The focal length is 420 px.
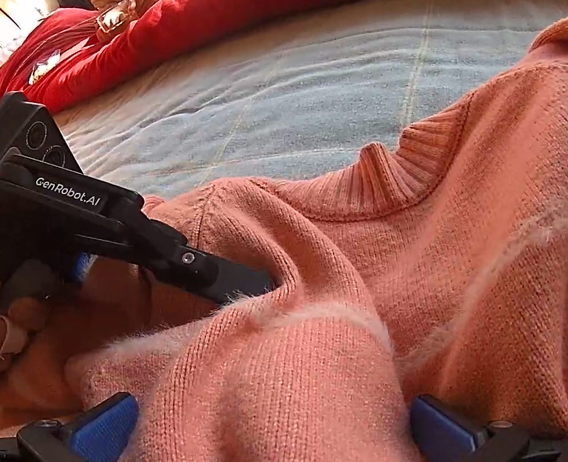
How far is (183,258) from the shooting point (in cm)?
16.8

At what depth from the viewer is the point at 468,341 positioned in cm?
11.4

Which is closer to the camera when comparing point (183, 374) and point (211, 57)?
point (183, 374)

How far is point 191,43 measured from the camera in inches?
23.53

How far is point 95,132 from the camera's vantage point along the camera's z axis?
56.6 centimetres

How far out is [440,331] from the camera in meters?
0.135

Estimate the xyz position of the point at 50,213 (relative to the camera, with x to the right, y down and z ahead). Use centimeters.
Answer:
(-9.7, -1.1, 15.8)

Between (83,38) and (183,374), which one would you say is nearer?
(183,374)

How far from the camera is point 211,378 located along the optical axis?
117 millimetres

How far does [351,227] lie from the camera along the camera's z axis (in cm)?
18.6

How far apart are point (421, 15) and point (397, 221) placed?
1.051 feet

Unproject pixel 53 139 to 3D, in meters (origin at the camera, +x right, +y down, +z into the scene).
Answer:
(-0.139, -0.061, 0.227)

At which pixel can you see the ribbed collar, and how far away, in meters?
(404,178), 0.184 meters

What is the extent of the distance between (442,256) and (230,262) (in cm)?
8.6

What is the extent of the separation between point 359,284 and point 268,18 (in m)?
0.504

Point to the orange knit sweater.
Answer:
(488,264)

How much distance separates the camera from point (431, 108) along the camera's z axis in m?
0.269

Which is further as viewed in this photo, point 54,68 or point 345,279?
point 54,68

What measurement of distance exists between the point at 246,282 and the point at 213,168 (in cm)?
17.6
